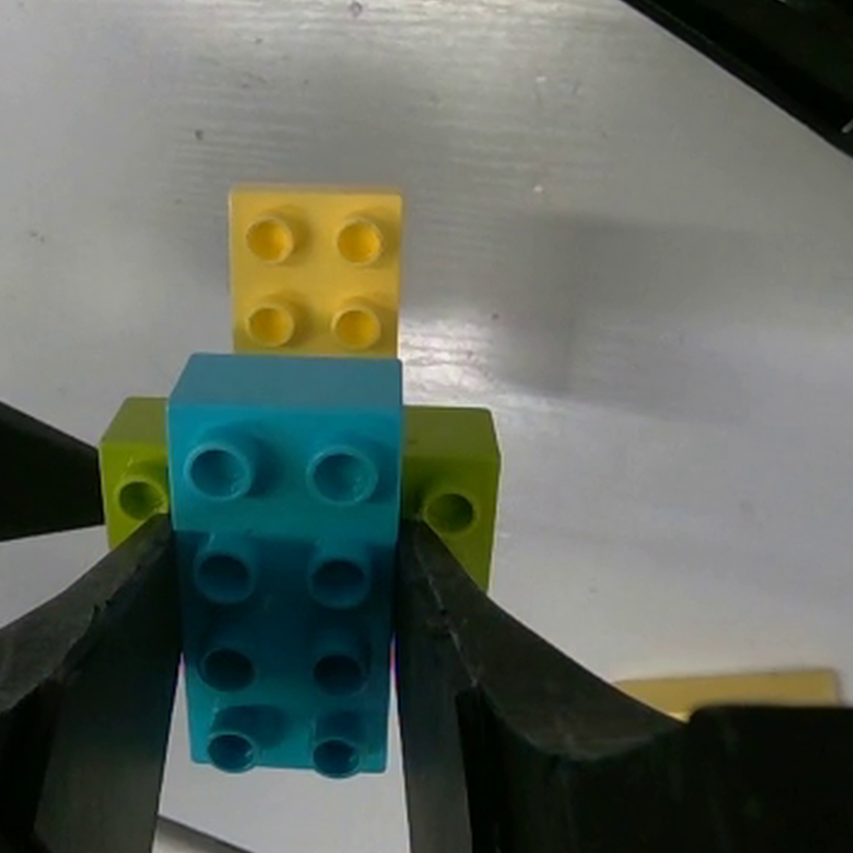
1. If the camera stays put, does the cyan lego near [285, 444] need to go right or left to end up horizontally centred?
Options: right | left
right
2. In this photo, which way must the yellow brick near [312, 251] travel vertically to reach the cyan lego near [285, 444]: up or down?
Options: down | up
down
3. For grasp planning: is the width of the cyan lego near [285, 444] more than 60 mm?
Options: No | Yes
No
